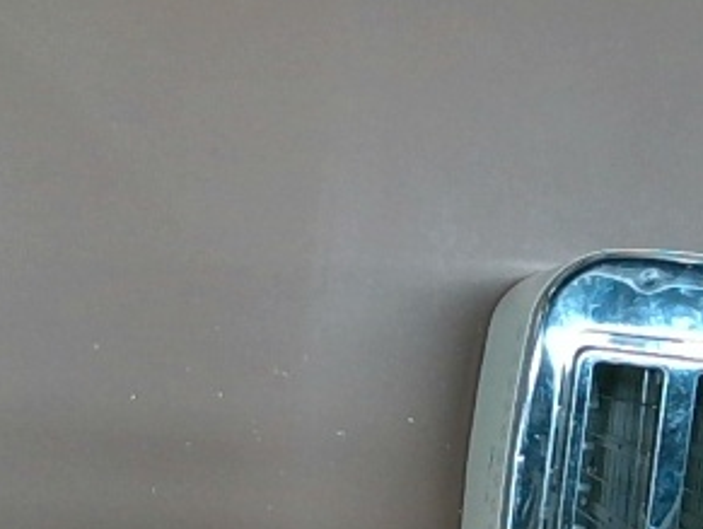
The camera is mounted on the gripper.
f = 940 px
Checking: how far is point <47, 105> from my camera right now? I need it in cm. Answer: 64.5
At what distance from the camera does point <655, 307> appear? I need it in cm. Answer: 44.9
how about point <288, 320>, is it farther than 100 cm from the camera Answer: No.
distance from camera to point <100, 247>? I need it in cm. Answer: 63.7
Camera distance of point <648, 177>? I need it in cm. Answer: 64.1
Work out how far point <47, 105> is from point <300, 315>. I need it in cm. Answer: 22.1
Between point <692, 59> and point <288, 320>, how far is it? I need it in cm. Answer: 32.6
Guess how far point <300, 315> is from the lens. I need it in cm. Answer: 63.3
